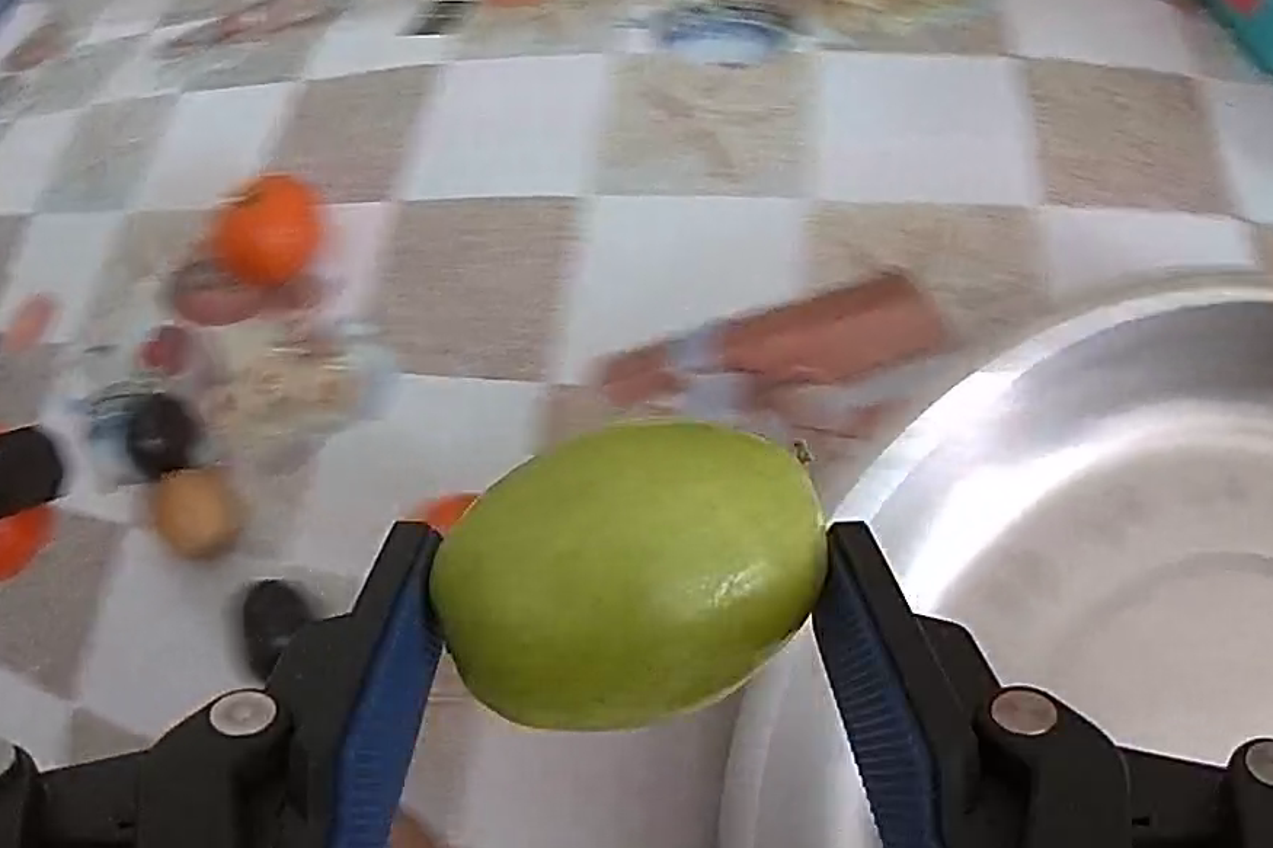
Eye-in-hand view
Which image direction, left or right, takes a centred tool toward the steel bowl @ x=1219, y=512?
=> right
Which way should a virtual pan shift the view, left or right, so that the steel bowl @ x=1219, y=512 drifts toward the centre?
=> right
